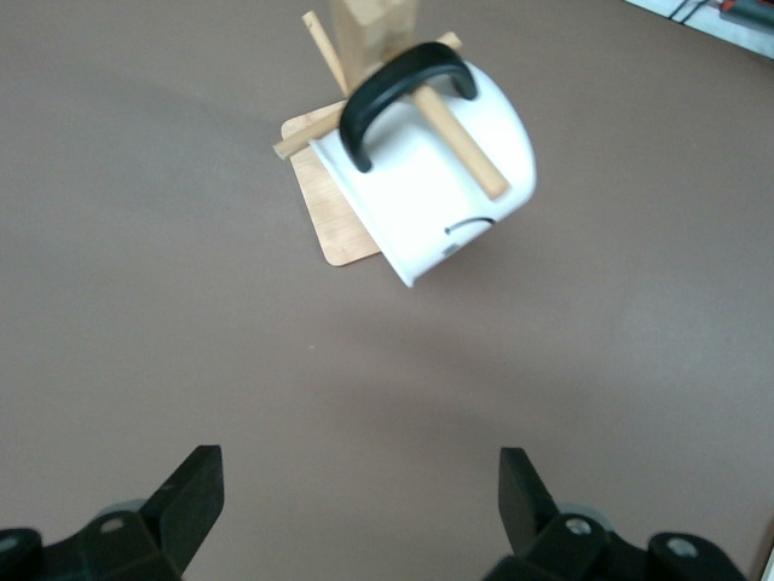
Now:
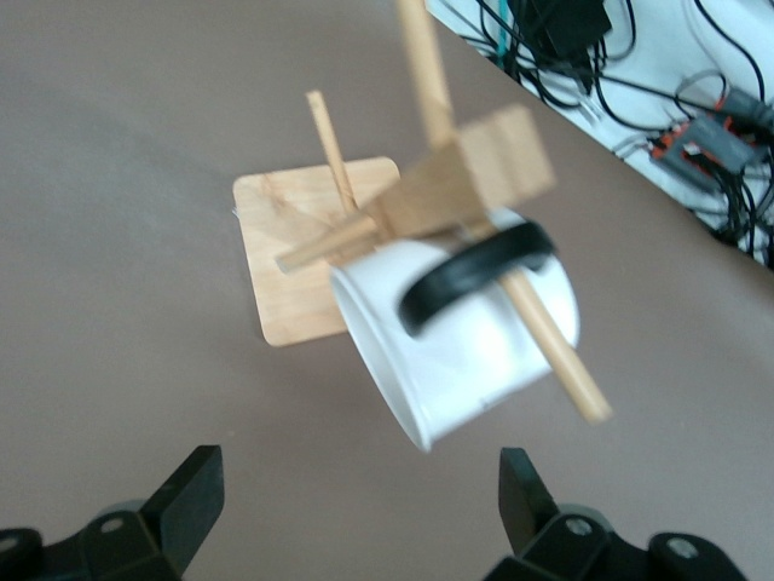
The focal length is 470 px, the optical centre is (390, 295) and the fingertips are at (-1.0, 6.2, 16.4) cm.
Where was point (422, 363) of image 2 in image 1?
[378, 196]
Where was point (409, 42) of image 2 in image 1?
out of view
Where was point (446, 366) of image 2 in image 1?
[401, 197]
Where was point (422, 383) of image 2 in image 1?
[383, 214]
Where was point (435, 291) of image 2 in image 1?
[357, 116]
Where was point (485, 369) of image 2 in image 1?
[441, 200]
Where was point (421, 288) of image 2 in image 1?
[346, 116]
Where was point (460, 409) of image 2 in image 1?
[430, 246]
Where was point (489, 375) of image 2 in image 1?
[447, 207]
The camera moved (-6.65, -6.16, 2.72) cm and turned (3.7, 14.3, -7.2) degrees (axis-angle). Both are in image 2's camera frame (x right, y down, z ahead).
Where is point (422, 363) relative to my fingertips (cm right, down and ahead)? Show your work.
Match in image 1: (378, 196)
Lens distortion: small
Corrected for the turn = (378, 196) rotated by (-3.7, -14.3, 7.2) degrees = (270, 216)
Shift in x = 270 - 422 = -152 px
Pixels from centre = 270 - 390 = -120 px
Depth = (focal length * move right - pixels from centre * move ahead) / shift = (470 * (-6.65) - (-120) * 2.72) / (-152) = (-3125.5 - (-326.4)) / (-152) = -2799.1 / (-152) = 18.4 cm
Right of the camera = (x - centre x) * depth / focal length = (422 - 390) * 18.4 / 470 = 1.3 cm
Down from the camera = (y - centre y) * depth / focal length = (363 - 295) * 18.4 / 470 = 2.7 cm
Offset = (right, down, depth) - fingertips = (1.3, 2.7, 18.4) - (-1.0, 6.2, 16.4) = (2.3, -3.5, 2.0) cm
Between the fingers? no
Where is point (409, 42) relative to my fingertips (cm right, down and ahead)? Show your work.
Match in image 1: out of view, so can't triangulate
Estimated depth: about 15.5 cm
Right of the camera = (x - centre x) * depth / focal length = (409 - 390) * 15.5 / 470 = 0.6 cm
Down from the camera = (y - centre y) * depth / focal length = (42 - 295) * 15.5 / 470 = -8.3 cm
Offset = (right, down, depth) - fingertips = (0.6, -8.3, 15.5) - (-1.0, 6.2, 16.4) = (1.6, -14.5, -0.9) cm
Between the fingers? no
